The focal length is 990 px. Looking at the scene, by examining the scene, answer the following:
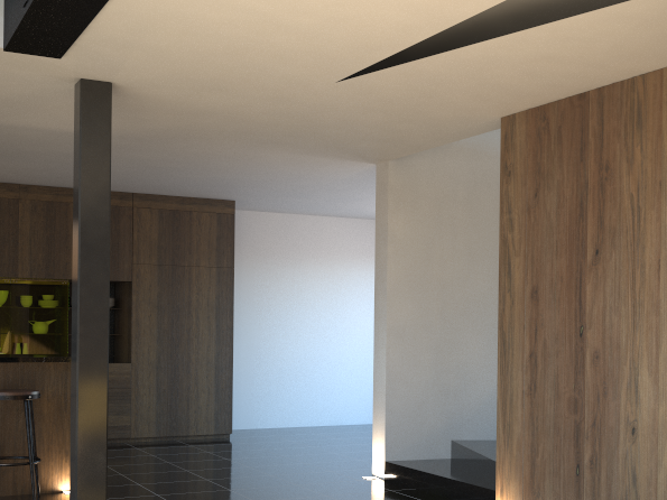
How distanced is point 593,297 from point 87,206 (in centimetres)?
296

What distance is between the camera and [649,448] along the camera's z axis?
516 cm

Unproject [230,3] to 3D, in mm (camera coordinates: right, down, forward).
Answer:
(-442, -1065, 4479)

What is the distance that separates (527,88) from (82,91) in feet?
8.39

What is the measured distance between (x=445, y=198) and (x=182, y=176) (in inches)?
104

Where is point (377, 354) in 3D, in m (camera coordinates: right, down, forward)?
(0.38, 0.90, 8.50)

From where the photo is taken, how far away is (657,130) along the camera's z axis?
207 inches

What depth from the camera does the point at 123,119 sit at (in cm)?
706

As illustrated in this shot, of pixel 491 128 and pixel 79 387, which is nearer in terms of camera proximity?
pixel 79 387

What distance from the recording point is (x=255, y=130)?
7320 millimetres

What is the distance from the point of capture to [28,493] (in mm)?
7546

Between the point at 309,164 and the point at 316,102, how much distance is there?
2421 mm

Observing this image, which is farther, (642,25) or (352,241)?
(352,241)

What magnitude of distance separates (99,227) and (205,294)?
5367 mm

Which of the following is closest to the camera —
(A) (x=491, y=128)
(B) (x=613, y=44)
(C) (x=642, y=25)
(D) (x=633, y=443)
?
(C) (x=642, y=25)

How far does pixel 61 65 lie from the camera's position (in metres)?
5.65

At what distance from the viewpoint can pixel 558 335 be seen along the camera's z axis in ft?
19.4

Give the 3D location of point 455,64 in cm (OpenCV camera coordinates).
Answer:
(65, -98, 534)

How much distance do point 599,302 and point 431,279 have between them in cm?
300

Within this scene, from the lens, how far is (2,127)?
7.47 metres

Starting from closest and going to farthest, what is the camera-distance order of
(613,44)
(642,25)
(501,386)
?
(642,25) → (613,44) → (501,386)

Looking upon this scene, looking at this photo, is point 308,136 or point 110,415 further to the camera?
point 110,415

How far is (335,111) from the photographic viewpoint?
660cm
